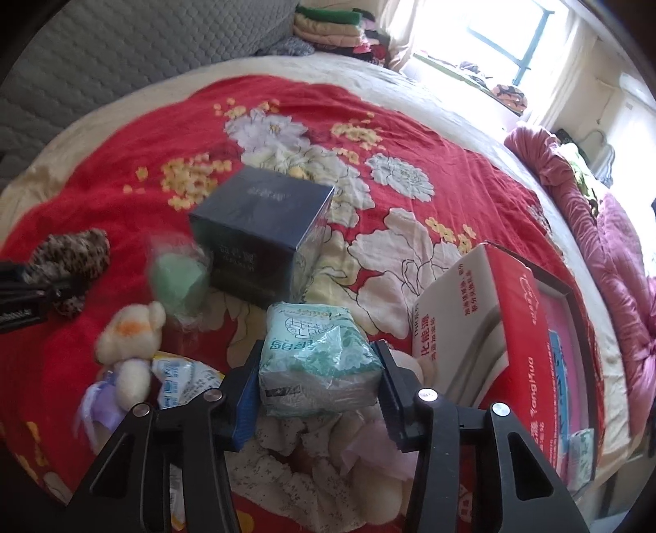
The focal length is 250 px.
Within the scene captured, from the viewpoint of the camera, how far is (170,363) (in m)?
0.113

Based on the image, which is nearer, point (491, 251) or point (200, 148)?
point (491, 251)

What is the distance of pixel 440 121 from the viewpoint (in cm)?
62.8

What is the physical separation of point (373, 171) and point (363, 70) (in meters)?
1.074

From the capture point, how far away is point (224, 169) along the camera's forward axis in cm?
25.3

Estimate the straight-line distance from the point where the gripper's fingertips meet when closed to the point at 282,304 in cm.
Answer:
3.5

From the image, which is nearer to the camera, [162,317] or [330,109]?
[162,317]

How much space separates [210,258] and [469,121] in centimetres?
120.4

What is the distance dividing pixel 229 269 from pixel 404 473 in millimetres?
153

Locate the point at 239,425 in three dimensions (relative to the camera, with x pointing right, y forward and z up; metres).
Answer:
(-0.027, 0.069, -0.047)

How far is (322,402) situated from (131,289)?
167mm

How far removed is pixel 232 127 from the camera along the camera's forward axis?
12.50 inches

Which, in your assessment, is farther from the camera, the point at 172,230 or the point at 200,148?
the point at 200,148

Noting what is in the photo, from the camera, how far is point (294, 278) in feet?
0.499

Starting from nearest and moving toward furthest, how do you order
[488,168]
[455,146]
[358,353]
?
[358,353] < [488,168] < [455,146]

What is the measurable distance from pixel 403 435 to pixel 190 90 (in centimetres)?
67.5

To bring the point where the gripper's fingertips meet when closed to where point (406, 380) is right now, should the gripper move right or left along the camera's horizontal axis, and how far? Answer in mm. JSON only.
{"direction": "right", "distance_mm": 30}

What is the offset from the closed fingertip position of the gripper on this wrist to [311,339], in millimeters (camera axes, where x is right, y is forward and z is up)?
(-6, -20, 11)

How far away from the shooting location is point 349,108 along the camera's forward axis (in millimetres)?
409

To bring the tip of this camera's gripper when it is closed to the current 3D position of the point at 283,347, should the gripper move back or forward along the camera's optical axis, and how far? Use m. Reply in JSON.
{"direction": "back", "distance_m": 0.026}

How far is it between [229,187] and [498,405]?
190 mm

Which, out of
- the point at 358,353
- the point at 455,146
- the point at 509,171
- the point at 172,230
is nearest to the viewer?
the point at 358,353

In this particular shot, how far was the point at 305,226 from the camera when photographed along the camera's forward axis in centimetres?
14.3

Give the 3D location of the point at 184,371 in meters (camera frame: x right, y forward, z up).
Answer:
(-0.071, 0.110, -0.047)

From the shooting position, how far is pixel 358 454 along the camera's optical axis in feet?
0.287

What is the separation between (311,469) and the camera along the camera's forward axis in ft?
0.346

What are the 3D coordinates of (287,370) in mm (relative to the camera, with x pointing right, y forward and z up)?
(-14, 93, -34)
